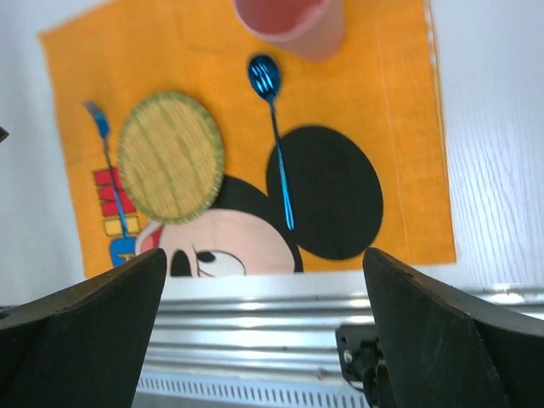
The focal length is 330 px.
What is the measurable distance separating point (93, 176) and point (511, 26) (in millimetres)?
576

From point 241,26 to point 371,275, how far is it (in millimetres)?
376

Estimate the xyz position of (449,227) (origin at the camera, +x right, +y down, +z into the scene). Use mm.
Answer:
(186, 21, 346)

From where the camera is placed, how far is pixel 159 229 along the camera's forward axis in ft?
1.63

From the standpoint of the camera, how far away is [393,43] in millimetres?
345

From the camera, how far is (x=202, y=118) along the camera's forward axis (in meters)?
0.43

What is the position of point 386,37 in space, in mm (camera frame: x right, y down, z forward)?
(120, -178, 347)

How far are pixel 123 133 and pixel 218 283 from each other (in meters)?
0.26

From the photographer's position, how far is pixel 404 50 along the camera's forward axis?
0.34m

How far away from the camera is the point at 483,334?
0.07 m

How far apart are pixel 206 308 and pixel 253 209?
6.77 inches

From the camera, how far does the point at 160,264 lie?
14.2cm

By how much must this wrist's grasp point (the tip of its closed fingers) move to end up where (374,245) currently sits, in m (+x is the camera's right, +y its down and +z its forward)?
(0.120, 0.023, 0.229)

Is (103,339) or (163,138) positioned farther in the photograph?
(163,138)

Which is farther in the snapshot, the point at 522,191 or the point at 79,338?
the point at 522,191

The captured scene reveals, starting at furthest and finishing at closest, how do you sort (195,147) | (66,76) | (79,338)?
1. (66,76)
2. (195,147)
3. (79,338)

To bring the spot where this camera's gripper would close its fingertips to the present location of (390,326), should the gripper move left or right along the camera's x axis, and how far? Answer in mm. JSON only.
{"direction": "right", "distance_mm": 46}

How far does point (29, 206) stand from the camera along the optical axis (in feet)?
2.02

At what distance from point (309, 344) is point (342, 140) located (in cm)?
25.9

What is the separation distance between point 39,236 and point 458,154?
0.69m

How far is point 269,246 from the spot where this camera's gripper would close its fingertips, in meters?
0.28

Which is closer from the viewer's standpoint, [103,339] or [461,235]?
[103,339]

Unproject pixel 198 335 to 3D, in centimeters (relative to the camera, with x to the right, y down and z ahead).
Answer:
(-11.0, 19.3, 49.7)

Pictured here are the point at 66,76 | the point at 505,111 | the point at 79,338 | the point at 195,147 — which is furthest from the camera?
the point at 66,76

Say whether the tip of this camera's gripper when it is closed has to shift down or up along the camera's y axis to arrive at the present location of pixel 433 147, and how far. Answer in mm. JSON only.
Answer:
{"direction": "up", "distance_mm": 82}

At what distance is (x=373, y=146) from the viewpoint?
1.198ft

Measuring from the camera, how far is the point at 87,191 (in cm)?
54.8
